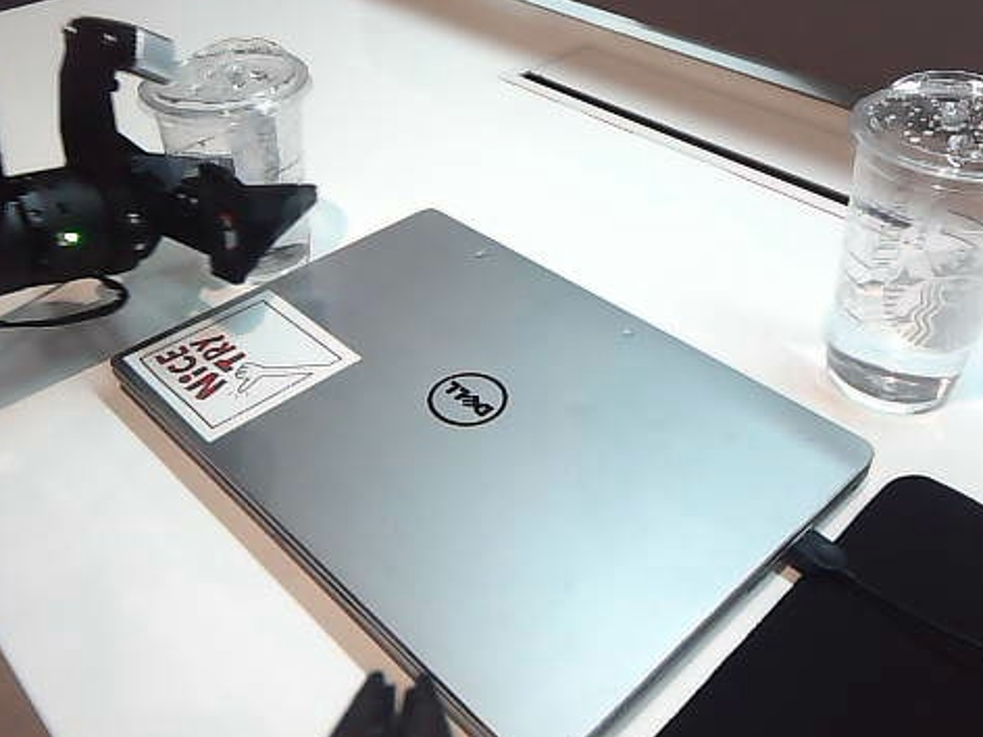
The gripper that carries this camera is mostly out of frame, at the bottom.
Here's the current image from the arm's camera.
Along the tool axis, the laptop sits beyond the tool tip by 268 mm.
Compared with the jaws, the laptop is off to the right.
